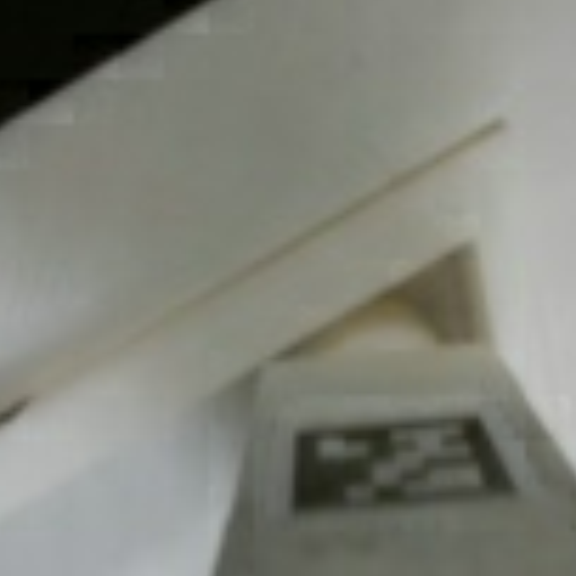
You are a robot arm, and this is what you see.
Based on this photo, what's the distance between the point at x=81, y=567 and the point at x=132, y=307, in cm? Format: JSON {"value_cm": 4.3}
Based on this photo, what's the distance between the point at x=505, y=307 and the point at x=14, y=432, in cm? Format: JSON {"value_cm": 6.7}
Based on this photo, what's the distance between the point at x=262, y=364 and the point at x=177, y=556, in cm? Format: JSON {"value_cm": 3.9}
How far back from the lens is the point at x=81, y=567, in cm? Format: JSON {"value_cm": 15.4}
Along the viewing direction, how far away is the point at x=262, y=364, in cm? Format: JSON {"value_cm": 12.3}
What's the distance from my viewpoint to the point at x=505, y=307, in cm? Format: JSON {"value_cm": 11.6}
Measure how much further back the point at x=177, y=556 is relative to the point at x=296, y=240. (Unit: cm) Format: JSON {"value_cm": 3.3}
Let me know the depth of the point at x=132, y=307. (Unit: cm) Format: JSON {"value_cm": 12.2}
